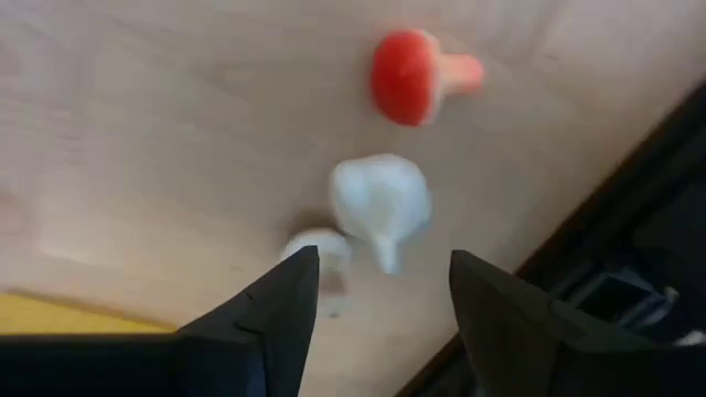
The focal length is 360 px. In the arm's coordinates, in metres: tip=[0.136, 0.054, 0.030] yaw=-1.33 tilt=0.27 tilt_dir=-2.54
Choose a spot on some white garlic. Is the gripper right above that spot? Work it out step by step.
White garlic: pixel (380, 204)
Where the gripper would land: (384, 235)
Error right in the picture: about -0.001 m
Error up in the picture: about 0.008 m
Picture right, in the arm's axes = (cos(yaw), sin(yaw)) = (cos(-1.33), sin(-1.33)) = (0.238, -0.971)
Picture up, in the arm's axes = (-sin(yaw), cos(yaw)) = (0.971, 0.238)
Move = error right * picture right + error up * picture up = -0.001 * (0.238, -0.971) + 0.008 * (0.971, 0.238) = (0.008, 0.003) m
New position = tip + move = (0.136, 0.054) + (0.008, 0.003) = (0.144, 0.057) m
Distance to move = sqrt(0.008^2 + 0.003^2) = 0.009 m
Lined up (within 0.02 m)? 0.009 < 0.02, so yes
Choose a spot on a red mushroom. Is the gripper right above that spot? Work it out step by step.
Red mushroom: pixel (414, 75)
Where the gripper would land: (384, 235)
Error right in the picture: about 0.008 m
Error up in the picture: about 0.050 m
Picture right, in the arm's axes = (cos(yaw), sin(yaw)) = (cos(-1.33), sin(-1.33)) = (0.238, -0.971)
Picture up, in the arm's axes = (-sin(yaw), cos(yaw)) = (0.971, 0.238)
Move = error right * picture right + error up * picture up = 0.008 * (0.238, -0.971) + 0.050 * (0.971, 0.238) = (0.050, 0.004) m
New position = tip + move = (0.136, 0.054) + (0.050, 0.004) = (0.186, 0.058) m
Distance to move = sqrt(0.050^2 + 0.004^2) = 0.050 m
Lined up (within 0.02 m)? 0.050 >= 0.02, so no
